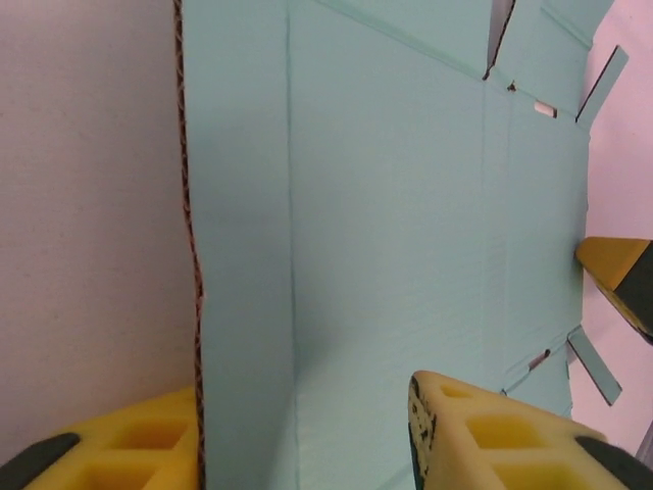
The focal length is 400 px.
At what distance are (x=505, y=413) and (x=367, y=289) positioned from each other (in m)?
0.057

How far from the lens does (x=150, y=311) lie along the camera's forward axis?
0.084 m

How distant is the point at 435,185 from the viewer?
147 mm

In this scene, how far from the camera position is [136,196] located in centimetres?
8.0

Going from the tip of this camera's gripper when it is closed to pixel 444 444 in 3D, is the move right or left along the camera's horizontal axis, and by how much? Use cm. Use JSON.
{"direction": "right", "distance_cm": 1.7}

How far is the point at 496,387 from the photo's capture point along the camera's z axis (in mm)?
197

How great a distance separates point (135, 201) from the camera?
8.0 centimetres

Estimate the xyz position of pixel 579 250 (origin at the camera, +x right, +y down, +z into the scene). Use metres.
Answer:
(0.176, 0.004, 0.272)

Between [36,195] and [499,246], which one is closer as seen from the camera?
[36,195]

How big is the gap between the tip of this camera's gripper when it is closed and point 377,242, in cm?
4.9

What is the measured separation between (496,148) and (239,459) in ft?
0.539

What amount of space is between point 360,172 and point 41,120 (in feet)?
0.250

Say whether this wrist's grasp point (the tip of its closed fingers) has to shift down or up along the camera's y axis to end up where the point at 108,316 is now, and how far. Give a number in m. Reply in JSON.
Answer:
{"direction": "up", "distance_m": 0.020}

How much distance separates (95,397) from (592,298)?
351 mm

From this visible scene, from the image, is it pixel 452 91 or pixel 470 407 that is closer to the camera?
pixel 470 407

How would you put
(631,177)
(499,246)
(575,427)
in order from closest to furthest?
(575,427), (499,246), (631,177)

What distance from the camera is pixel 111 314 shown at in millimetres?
79

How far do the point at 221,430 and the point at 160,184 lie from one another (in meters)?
0.050

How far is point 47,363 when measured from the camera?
72mm

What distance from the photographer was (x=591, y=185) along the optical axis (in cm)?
29.3

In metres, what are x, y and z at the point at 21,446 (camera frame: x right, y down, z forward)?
(-0.053, 0.035, 0.070)

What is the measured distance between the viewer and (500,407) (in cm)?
7.2

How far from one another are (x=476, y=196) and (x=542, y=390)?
5.78 inches

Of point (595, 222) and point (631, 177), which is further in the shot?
point (631, 177)

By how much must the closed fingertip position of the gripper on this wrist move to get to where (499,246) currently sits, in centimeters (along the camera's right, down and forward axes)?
(8.3, -3.4, 9.9)

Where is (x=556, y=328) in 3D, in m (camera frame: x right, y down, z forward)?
(0.150, 0.053, 0.255)

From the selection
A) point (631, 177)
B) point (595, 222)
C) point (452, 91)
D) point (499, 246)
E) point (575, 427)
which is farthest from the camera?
point (631, 177)
